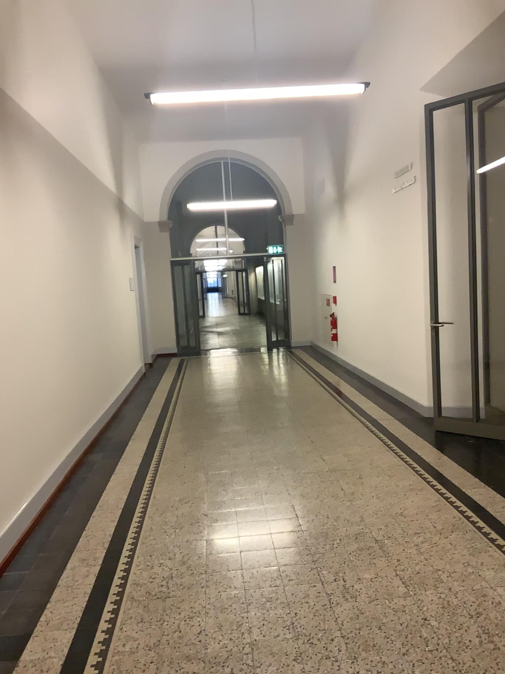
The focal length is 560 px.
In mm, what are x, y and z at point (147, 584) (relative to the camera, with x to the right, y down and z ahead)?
(-546, 1337, 2947)

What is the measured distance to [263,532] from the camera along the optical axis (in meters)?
3.48

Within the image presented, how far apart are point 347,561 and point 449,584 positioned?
542 millimetres

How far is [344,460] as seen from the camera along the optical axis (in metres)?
4.71

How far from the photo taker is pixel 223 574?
3010 millimetres

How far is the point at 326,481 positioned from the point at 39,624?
2266 millimetres

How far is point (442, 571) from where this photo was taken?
290cm

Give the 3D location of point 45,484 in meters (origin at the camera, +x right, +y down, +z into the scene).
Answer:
(-1.48, 1.11, 4.03)

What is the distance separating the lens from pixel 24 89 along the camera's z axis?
14.5 ft

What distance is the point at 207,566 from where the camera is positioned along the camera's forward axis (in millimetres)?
3104

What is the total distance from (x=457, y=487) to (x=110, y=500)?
251 centimetres

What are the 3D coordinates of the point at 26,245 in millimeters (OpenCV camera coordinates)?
(-1643, -618, 4098)

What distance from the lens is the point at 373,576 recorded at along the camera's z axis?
2893mm

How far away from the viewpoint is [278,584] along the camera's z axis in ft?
9.44

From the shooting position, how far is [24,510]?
3.41m

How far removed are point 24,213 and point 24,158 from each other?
0.41m
